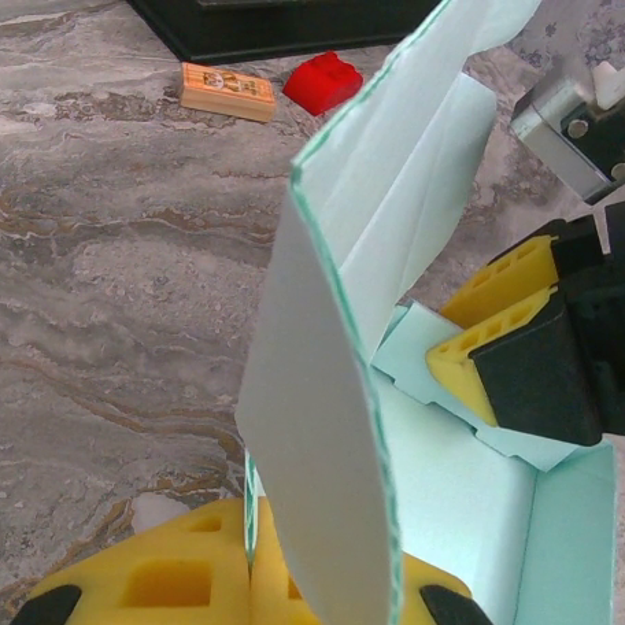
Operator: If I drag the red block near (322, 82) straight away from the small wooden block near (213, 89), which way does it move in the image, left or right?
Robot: Right
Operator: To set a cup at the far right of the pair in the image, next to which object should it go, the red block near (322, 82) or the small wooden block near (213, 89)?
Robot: The red block
